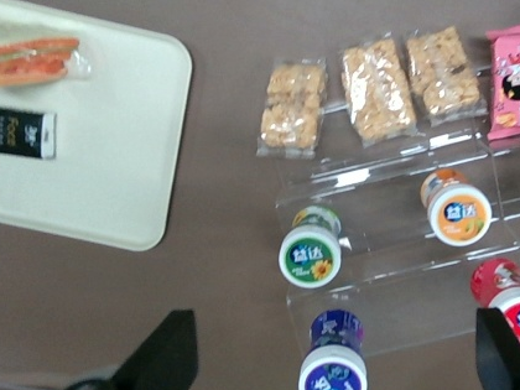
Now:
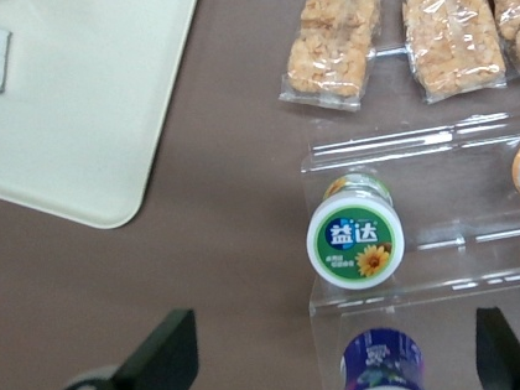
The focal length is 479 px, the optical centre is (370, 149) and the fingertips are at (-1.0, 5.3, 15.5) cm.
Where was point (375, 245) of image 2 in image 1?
[322, 260]
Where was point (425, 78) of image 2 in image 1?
[360, 129]
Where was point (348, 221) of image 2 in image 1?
[303, 246]
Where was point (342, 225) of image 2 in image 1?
[300, 249]
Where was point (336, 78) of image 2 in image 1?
[295, 136]
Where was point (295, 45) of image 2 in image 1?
[265, 113]
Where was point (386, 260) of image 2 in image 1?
[330, 269]
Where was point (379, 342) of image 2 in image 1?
[331, 318]
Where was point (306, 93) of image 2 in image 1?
[275, 148]
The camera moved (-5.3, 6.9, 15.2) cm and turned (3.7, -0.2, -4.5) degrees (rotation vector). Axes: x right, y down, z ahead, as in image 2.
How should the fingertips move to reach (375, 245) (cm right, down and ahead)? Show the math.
Same point in image 1: (322, 260)
Lens distortion: small
Corrected for the turn = (322, 260) rotated by (-3.7, 0.2, 4.5) degrees = (313, 289)
Shift in x = 313 - 375 = -62 px
Pixels from centre = 313 - 370 = -57 px
Depth = (focal length * move right - pixels from centre * move ahead) / shift = (479 * (-5.3) - (-57) * 15.2) / (-62) = (-2538.7 - (-866.4)) / (-62) = -1672.3 / (-62) = 27.0 cm
Right of the camera = (x - centre x) * depth / focal length = (375 - 370) * 27.0 / 479 = 0.3 cm
Down from the camera = (y - centre y) * depth / focal length = (245 - 149) * 27.0 / 479 = 5.4 cm
From the fingertips = (right, down, depth) - fingertips = (0.3, 5.4, 27.0) - (-1.0, 5.3, 15.5) = (1.3, 0.1, 11.5) cm
Would closing now pinch that exact spot? no
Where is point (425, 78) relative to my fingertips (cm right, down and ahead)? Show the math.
Same point in image 1: (360, 129)
Lens distortion: small
Corrected for the turn = (360, 129) rotated by (-3.7, 0.2, 4.5) degrees = (362, 159)
Shift in y = 159 - 78 = 81 px
Pixels from centre = 159 - 149 = 10 px
Depth = (focal length * move down - pixels from centre * move ahead) / shift = (479 * 6.9 - 10 * 15.2) / 81 = (3305.1 - 152) / 81 = 3153.1 / 81 = 38.9 cm
Right of the camera = (x - centre x) * depth / focal length = (425 - 370) * 38.9 / 479 = 4.5 cm
Down from the camera = (y - centre y) * depth / focal length = (78 - 149) * 38.9 / 479 = -5.8 cm
From the fingertips = (right, down, depth) - fingertips = (4.5, -5.8, 38.9) - (-1.0, 5.3, 15.5) = (5.5, -11.1, 23.4) cm
Would closing now pinch that exact spot? no
